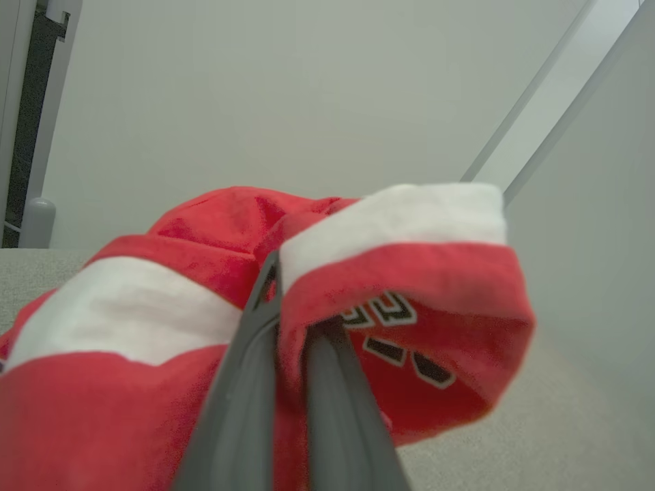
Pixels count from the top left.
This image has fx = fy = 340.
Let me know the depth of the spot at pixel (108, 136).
It's 0.454 m away.
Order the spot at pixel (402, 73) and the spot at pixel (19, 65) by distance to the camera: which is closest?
Going with the spot at pixel (19, 65).
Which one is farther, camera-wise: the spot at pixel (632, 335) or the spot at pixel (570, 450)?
the spot at pixel (632, 335)
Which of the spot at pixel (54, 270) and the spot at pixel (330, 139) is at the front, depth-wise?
The spot at pixel (54, 270) is closer to the camera.
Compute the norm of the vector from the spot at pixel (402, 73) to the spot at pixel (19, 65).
approx 0.648 m
